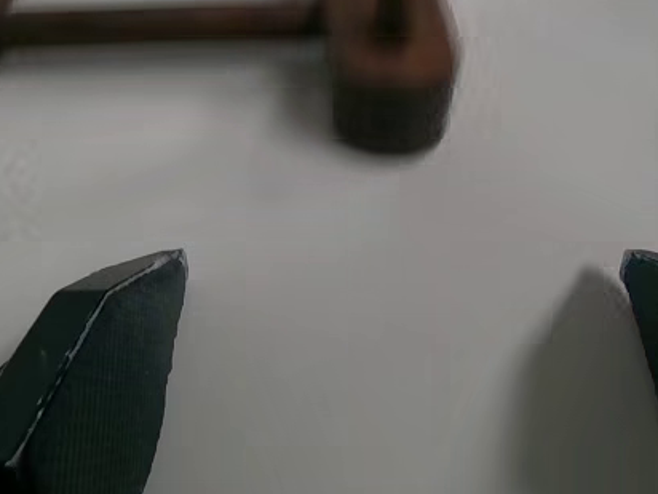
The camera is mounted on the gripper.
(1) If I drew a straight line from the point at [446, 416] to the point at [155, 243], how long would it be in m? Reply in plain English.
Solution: I get 0.055 m.
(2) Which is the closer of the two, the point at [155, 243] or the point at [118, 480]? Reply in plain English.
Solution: The point at [118, 480], it seems.
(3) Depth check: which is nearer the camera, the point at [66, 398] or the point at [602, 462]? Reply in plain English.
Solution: The point at [66, 398] is closer to the camera.
